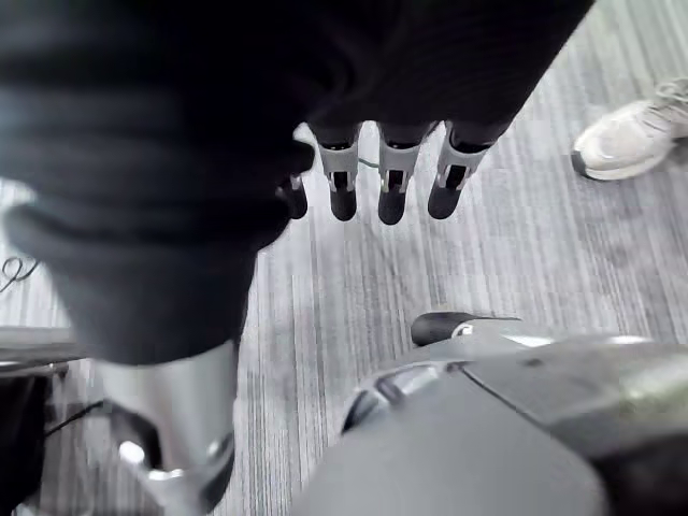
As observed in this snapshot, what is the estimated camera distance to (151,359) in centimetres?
6.6

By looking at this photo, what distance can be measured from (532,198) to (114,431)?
64.0cm

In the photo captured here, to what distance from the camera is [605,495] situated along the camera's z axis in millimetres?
129

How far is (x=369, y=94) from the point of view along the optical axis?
0.247ft

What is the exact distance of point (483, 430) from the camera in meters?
0.158

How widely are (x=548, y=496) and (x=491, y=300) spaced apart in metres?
0.456

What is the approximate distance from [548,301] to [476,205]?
0.645ft

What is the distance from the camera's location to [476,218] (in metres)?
0.573

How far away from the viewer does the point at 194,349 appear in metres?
0.069

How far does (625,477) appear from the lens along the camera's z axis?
0.132m

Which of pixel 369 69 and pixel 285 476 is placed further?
pixel 285 476

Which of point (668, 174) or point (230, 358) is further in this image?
point (668, 174)

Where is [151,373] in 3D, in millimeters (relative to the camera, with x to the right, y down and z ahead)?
(-38, 21, 67)

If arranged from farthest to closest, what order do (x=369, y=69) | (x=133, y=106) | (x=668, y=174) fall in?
(x=668, y=174)
(x=369, y=69)
(x=133, y=106)

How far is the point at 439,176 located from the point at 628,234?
56.4 cm

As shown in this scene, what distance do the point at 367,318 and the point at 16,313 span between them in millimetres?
780

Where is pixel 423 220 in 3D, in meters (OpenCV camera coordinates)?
(0.159, -0.091, 0.588)

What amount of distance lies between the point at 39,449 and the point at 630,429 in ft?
3.065

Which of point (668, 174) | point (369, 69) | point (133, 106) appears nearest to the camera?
point (133, 106)

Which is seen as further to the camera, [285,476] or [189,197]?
[285,476]

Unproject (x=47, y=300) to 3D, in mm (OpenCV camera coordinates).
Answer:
(-627, 64, 706)

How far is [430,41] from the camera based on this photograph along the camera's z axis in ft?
0.201

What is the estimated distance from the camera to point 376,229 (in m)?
0.599
